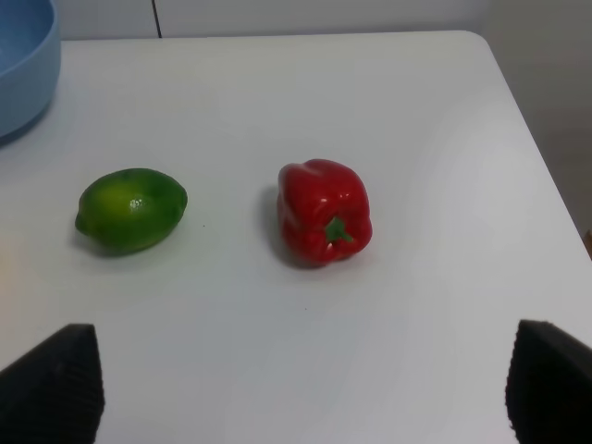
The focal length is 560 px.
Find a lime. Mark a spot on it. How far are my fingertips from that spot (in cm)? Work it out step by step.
Where the fingertips would meet: at (315, 368), depth ≈ 12.0 cm
Lime: at (130, 210), depth ≈ 41.8 cm
Ahead = object depth - fingertip depth = 41.8 - 12.0 = 29.8 cm
Right of the fingertips ≈ -12.6 cm
Down from the fingertips ≈ -4.2 cm
Total distance = √(ahead² + right² + down²) = √(29.8² + (-12.6)² + (-4.2)²) = 32.6 cm
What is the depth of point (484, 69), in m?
0.62
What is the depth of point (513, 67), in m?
0.75
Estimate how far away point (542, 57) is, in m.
0.74
